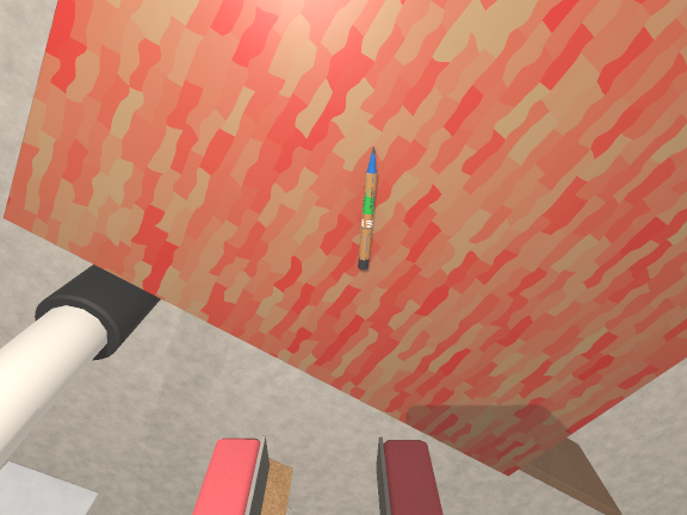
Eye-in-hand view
Question: What's the range from the camera to the pen at (367, 212)? I need it in mm. No need to be exact. Number only.
Answer: 330

Question: Which is further off, pixel (290, 447) or pixel (360, 328)?
Answer: pixel (290, 447)

Question: What's the distance to pixel (36, 54) from the camera position? I need it in mm. No need to be exact. Number only.
Answer: 1069

Question: From the pen at (367, 212), how far is pixel (521, 20)? I need it in mm. No need to be exact. Number only.
Answer: 187

Question: camera to pixel (612, 205) distance pls
I need it in mm. No need to be exact. Number only.
Answer: 333

Question: I want to know how far pixel (109, 366) is from the camera. I need it in mm. No need to be exact. Number only.
Answer: 1619

Question: Range to pixel (12, 39)? I need it in mm. No need to be exact. Number only.
Answer: 1054

Question: I'd like the distance from the camera to pixel (521, 20). I need it in mm. No need to be exact. Number only.
Answer: 271

